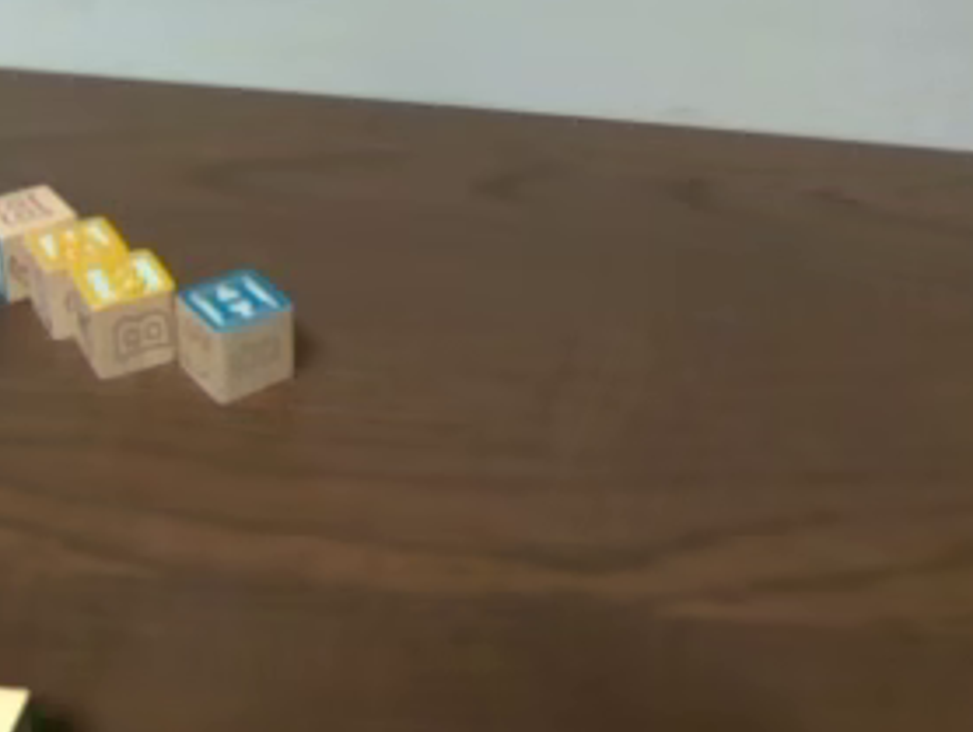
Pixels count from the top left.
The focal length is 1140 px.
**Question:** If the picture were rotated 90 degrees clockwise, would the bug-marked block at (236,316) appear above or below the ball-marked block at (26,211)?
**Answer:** below

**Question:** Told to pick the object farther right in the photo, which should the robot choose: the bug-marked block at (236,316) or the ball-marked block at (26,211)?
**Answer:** the bug-marked block

